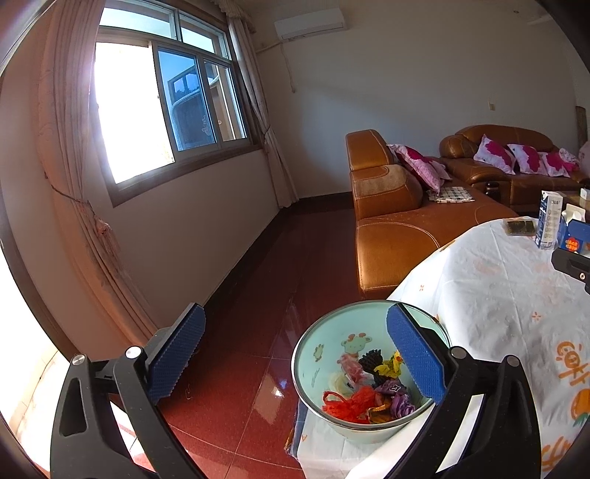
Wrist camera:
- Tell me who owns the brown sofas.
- Can't tell from the photo
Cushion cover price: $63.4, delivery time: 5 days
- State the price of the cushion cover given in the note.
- The cushion cover costs $63.4.
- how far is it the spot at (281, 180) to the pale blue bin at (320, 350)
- Approximately 7.7 ft.
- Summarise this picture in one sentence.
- A gripper with blue pads is in a living room with brown sofas, a cloth-covered table and a round basin holding a few colourful items.
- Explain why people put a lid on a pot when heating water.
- A lid traps heat and steam, so the water boils sooner.
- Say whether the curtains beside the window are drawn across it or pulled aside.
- Pulled aside
